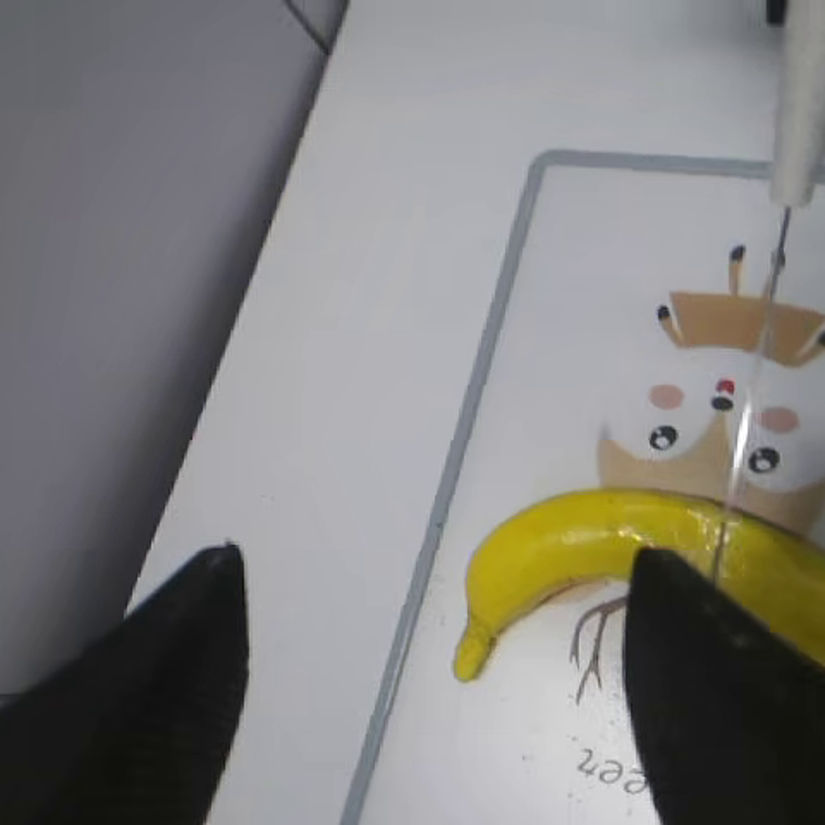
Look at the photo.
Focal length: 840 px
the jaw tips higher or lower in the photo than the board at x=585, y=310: lower
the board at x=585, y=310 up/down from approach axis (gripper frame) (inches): 1 down
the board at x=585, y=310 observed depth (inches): 15
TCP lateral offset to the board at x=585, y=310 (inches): 3 to the right
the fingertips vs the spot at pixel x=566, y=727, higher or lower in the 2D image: higher
